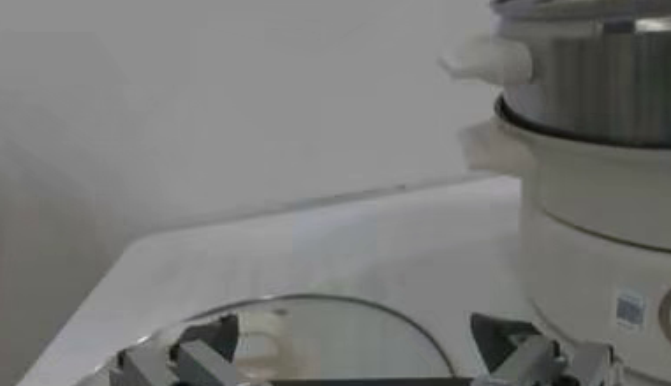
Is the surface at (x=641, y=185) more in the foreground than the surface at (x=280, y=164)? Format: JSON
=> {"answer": true}
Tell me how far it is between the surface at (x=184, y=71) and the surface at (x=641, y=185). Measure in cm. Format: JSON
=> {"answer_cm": 51.8}
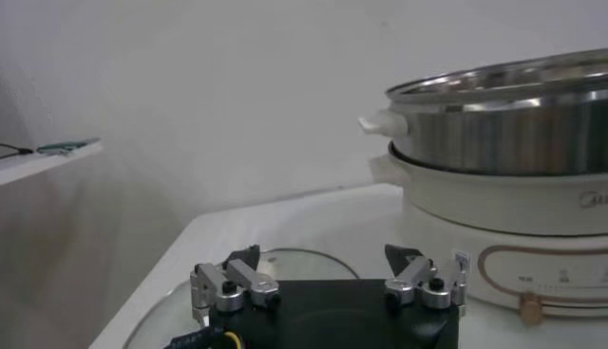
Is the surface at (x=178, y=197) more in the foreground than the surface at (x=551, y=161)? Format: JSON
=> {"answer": false}
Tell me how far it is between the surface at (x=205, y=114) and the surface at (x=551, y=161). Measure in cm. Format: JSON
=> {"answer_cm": 59.4}
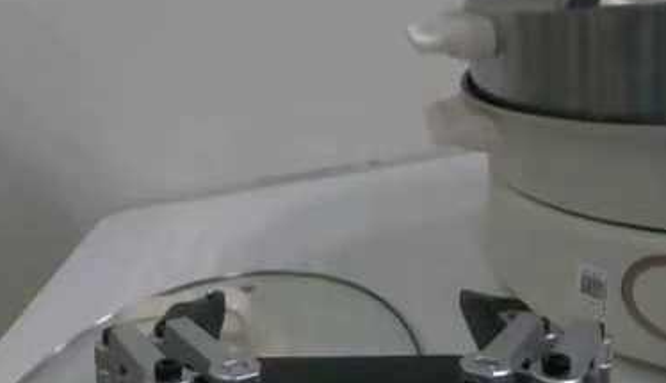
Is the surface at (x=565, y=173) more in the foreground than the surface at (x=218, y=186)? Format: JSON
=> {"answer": true}
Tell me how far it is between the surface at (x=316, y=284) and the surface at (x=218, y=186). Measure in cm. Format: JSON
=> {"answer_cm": 28.8}
